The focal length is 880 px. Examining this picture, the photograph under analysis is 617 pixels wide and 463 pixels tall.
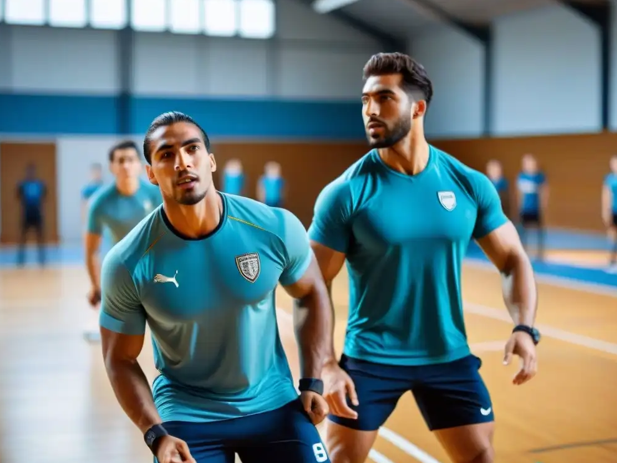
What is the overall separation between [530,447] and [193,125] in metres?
4.14

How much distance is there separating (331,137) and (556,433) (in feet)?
77.1

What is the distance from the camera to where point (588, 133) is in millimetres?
23248

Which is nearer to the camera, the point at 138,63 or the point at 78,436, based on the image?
the point at 78,436

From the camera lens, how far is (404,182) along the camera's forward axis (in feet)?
13.0

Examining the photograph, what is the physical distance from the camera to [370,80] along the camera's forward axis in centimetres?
395

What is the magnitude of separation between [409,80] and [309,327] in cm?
132

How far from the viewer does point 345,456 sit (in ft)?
12.7

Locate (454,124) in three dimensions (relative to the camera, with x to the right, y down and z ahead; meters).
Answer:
(4.66, -3.39, 28.15)

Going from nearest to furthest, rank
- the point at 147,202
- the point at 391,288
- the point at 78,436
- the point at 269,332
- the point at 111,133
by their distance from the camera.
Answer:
1. the point at 269,332
2. the point at 391,288
3. the point at 78,436
4. the point at 147,202
5. the point at 111,133

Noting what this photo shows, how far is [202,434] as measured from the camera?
10.0 feet

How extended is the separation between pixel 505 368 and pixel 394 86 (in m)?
5.68

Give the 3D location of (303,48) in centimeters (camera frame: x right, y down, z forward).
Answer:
(-16, -596, 2885)

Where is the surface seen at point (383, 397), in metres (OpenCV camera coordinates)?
(0.33, 0.74, 3.91)

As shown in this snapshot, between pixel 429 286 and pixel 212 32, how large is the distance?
984 inches

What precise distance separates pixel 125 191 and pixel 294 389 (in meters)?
5.85

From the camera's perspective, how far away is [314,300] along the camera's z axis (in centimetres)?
328

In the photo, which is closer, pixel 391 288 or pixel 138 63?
pixel 391 288

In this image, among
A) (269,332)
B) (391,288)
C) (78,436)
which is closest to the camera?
(269,332)

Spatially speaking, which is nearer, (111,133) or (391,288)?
(391,288)

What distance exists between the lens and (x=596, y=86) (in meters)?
21.8

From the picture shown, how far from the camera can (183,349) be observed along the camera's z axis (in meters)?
3.08

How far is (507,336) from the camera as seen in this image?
10512 mm
